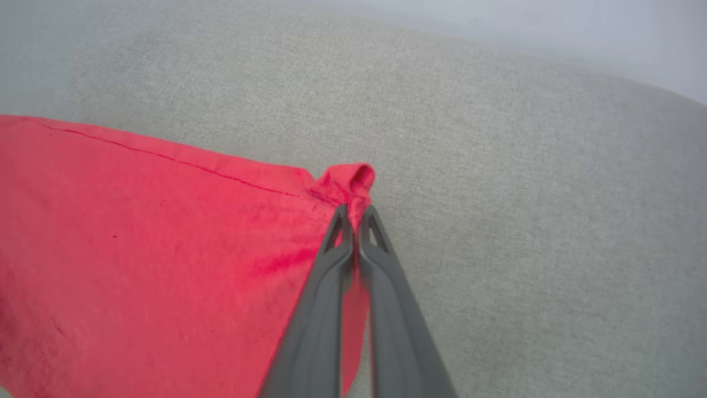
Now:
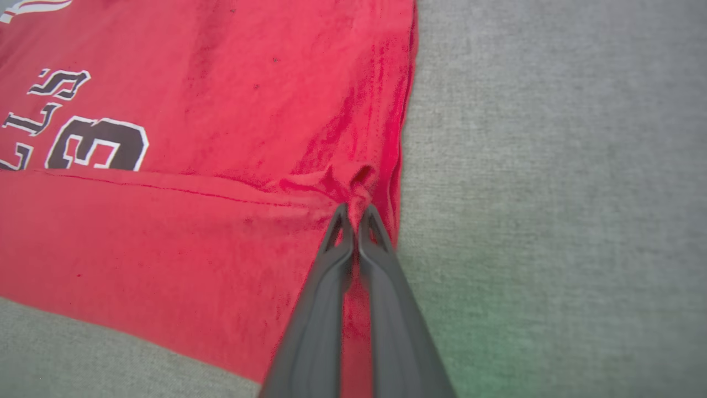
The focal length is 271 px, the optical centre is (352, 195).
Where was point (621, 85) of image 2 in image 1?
[518, 322]
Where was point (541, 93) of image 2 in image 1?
[471, 315]
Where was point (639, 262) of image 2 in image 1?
out of view
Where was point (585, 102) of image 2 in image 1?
[493, 329]
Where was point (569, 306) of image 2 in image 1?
out of view
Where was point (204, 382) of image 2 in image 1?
out of view
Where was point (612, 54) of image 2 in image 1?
[522, 298]
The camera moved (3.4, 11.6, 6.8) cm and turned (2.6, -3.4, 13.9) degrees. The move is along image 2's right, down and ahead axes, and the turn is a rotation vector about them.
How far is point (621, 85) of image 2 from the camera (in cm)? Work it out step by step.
In image 1: (518, 322)
Lens distortion: too large to triangulate
Depth ≈ 11.2 cm
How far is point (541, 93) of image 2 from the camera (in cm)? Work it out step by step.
In image 1: (471, 315)
Lens distortion: small
Without the rotation = (471, 315) rotated by (-2.6, 3.4, -13.9) degrees = (522, 298)
Disparity in y = 298 − 93 = 205 px
Pixels from centre = 298 − 195 = 103 px
Depth = (focal length × move down − pixels from centre × move ahead) ÷ disparity = (271 × 11.6 − 103 × 6.8) ÷ 205 = (3143.6 − 700.4) ÷ 205 = 2443.2 ÷ 205 = 11.9 cm
